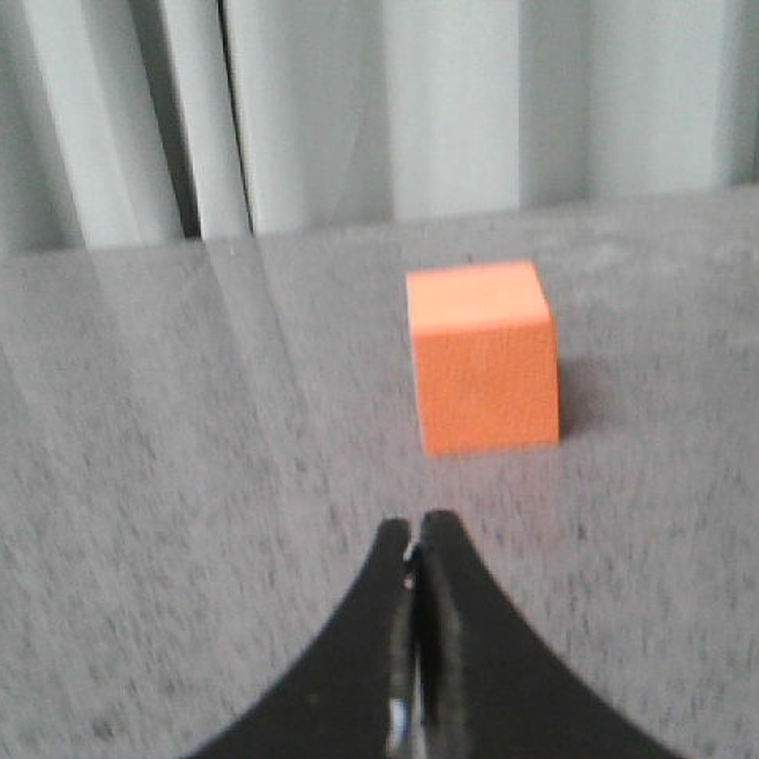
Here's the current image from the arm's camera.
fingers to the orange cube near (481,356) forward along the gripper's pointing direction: 20.0 centimeters
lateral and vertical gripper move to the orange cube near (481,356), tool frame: 2.2 centimeters right; 3.9 centimeters down
